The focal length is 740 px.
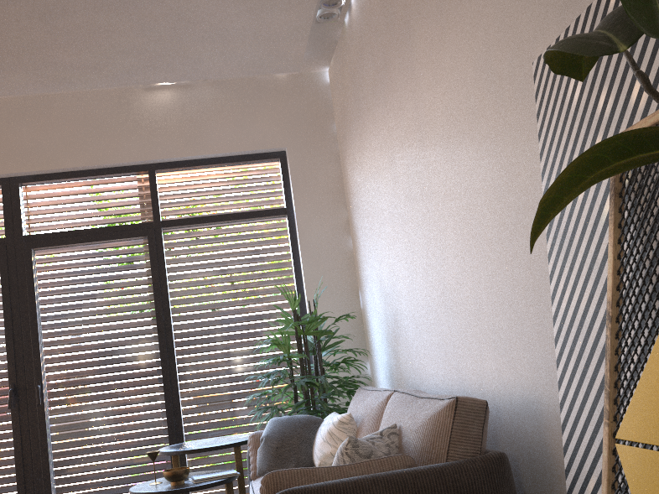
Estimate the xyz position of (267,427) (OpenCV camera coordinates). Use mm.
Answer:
(-380, 1096, 4481)

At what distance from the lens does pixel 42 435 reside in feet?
18.7

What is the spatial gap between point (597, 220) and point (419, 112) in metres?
1.93

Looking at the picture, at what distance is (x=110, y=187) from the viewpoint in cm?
617

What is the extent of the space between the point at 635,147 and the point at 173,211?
5606 millimetres

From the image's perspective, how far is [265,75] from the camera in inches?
248

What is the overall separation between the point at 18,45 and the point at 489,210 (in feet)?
11.4

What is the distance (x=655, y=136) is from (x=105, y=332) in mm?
5633

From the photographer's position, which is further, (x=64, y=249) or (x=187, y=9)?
(x=64, y=249)

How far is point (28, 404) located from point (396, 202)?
3.36m

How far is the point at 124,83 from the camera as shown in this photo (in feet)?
18.8

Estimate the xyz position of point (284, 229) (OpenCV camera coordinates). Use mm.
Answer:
(-383, -149, 6315)

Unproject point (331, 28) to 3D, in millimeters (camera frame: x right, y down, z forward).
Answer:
(14, -1637, 5598)

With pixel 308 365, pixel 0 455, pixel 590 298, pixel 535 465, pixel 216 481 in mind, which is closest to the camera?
pixel 590 298

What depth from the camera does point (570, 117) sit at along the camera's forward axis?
2284 mm

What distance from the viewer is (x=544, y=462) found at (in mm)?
2829

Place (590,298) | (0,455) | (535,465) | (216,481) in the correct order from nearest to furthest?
(590,298) → (535,465) → (216,481) → (0,455)

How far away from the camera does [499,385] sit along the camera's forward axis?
3.21m

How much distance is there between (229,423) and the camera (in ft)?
19.6

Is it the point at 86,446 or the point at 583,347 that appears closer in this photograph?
the point at 583,347

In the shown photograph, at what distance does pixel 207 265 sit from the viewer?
20.3ft

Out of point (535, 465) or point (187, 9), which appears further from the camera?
point (187, 9)

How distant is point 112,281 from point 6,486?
5.86ft
